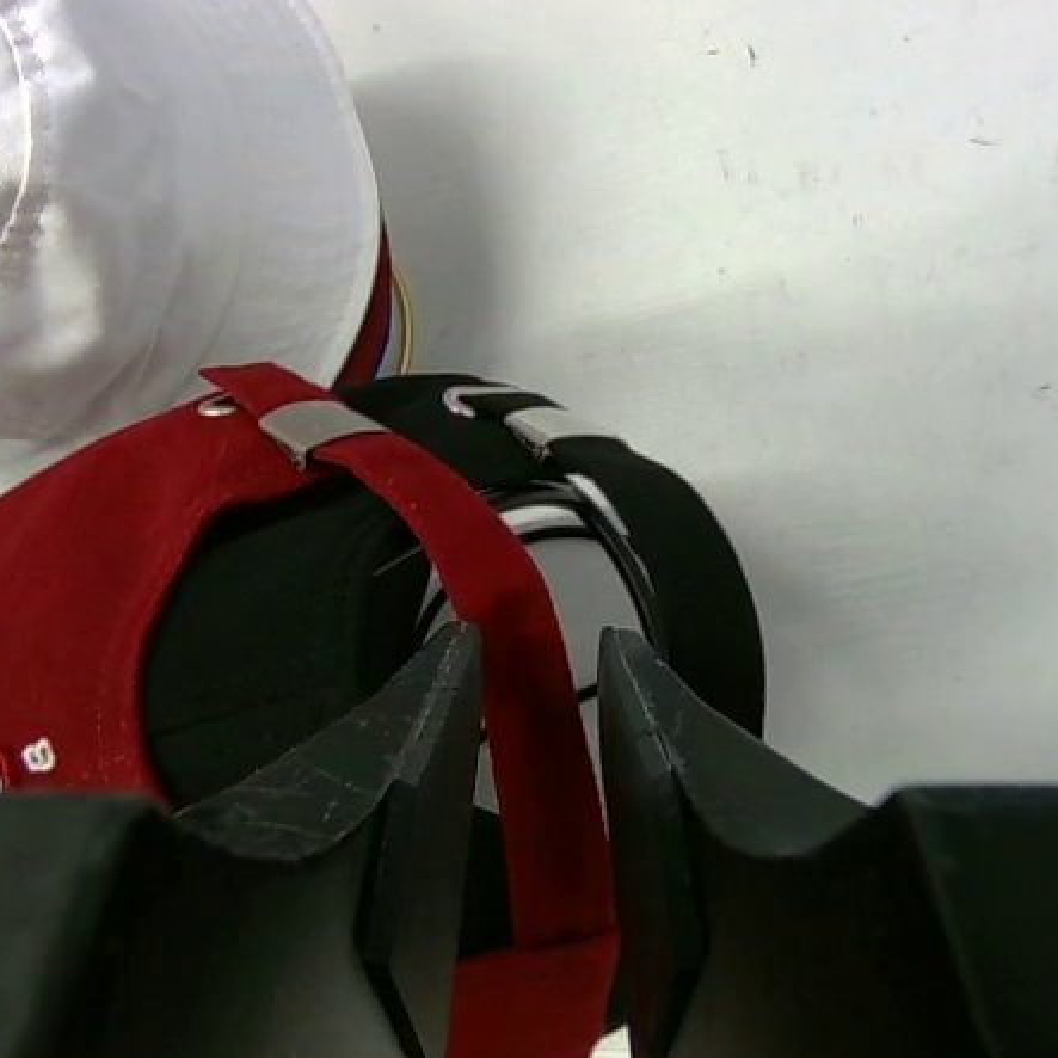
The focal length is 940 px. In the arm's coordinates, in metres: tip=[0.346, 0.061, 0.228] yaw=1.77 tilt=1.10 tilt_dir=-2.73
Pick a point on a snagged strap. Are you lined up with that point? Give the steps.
Snagged strap: at (419, 497)
Going straight down, the gripper lands at: (521, 631)
Gap right in the image ≈ -0.014 m
Gap up in the image ≈ 0.020 m
Image right, in the arm's axes = (cos(yaw), sin(yaw)) = (cos(1.77), sin(1.77)) = (-0.198, 0.980)
Image up, in the arm's axes = (-sin(yaw), cos(yaw)) = (-0.980, -0.198)
Move = gap right × image right + gap up × image up = -0.014 × (-0.198, 0.980) + 0.020 × (-0.980, -0.198) = (-0.017, -0.018) m
Target = tip + move = (0.346, 0.061) + (-0.017, -0.018) = (0.329, 0.043) m
Length of the move = √((-0.017)² + (-0.018)²) = 0.025 m
Lined up (within 0.02 m)? 0.025 ≥ 0.02, so no
